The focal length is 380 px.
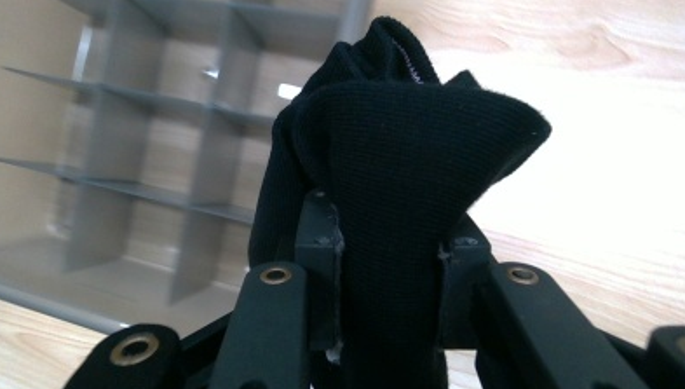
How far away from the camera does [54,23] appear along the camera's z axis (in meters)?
0.27

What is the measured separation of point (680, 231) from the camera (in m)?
0.21

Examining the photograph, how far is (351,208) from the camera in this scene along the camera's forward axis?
80 millimetres

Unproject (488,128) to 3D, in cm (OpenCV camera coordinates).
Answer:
(2.7, -1.2, 6.8)

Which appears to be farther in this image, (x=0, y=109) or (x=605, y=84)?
(x=0, y=109)

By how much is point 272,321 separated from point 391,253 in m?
0.03

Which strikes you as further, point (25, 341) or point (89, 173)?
point (25, 341)

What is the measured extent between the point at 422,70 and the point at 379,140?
2.9cm

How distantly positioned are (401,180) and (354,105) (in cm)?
1.7

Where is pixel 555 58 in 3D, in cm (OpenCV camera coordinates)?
(12.7, -8.2, 22.4)

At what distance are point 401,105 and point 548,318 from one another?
44 millimetres

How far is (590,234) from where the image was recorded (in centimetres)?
21.9

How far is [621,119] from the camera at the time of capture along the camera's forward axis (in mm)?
217

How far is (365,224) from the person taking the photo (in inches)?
3.09

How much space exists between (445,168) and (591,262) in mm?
200

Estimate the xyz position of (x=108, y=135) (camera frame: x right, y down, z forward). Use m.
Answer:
(-0.149, -0.038, 0.243)

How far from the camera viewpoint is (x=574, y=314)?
6.1 centimetres

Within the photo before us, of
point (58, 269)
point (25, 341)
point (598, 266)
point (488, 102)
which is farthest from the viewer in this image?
point (25, 341)

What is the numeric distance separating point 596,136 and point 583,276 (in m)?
0.08

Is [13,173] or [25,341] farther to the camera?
[25,341]

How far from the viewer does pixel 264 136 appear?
0.840 feet

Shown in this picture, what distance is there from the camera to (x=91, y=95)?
0.935ft

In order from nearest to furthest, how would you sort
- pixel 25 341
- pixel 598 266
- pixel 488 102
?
1. pixel 488 102
2. pixel 598 266
3. pixel 25 341
